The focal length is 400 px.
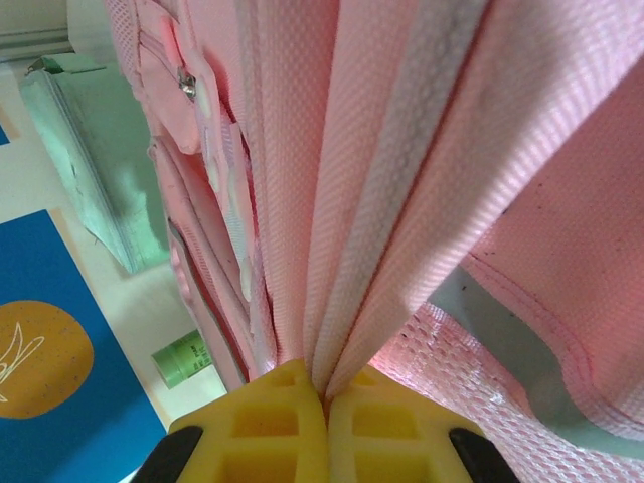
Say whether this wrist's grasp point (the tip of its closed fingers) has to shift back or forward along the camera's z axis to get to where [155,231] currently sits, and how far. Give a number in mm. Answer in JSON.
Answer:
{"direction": "forward", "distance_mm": 349}

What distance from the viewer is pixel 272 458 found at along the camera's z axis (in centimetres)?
5.9

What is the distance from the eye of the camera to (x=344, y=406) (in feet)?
0.23

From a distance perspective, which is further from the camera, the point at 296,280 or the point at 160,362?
the point at 160,362

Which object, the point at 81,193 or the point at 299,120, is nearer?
the point at 299,120

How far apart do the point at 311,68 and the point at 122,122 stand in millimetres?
386

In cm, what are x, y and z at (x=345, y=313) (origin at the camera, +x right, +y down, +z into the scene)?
(0.5, 1.4, 7.5)

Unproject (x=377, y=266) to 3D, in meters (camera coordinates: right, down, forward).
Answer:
(0.011, 0.005, 0.071)

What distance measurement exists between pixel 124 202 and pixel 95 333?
29.5 cm

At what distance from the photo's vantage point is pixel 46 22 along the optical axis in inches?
22.83

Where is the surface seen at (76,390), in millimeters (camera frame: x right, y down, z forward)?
(-356, 222, 574)

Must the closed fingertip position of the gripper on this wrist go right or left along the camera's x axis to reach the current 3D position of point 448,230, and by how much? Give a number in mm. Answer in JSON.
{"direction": "right", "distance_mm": 19}

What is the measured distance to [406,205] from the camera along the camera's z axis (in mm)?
66

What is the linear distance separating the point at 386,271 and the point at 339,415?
26mm

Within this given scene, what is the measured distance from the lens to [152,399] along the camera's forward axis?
0.62 m

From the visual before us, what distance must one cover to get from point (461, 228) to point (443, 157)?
12mm

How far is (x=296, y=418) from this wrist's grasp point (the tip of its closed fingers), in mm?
22

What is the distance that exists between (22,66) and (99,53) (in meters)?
0.21

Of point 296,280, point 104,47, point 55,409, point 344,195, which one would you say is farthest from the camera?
point 55,409

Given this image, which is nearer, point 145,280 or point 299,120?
point 299,120

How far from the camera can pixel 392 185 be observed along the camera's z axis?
0.210ft

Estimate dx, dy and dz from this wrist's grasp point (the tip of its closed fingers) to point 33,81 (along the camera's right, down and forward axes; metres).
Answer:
(-0.296, -0.198, 0.309)

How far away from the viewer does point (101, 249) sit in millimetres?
621

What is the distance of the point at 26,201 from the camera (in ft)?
1.90

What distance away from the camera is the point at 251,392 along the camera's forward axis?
0.246 feet

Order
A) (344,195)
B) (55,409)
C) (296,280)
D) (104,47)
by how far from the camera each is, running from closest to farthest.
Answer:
1. (344,195)
2. (296,280)
3. (104,47)
4. (55,409)

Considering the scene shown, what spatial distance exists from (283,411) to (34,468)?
662mm
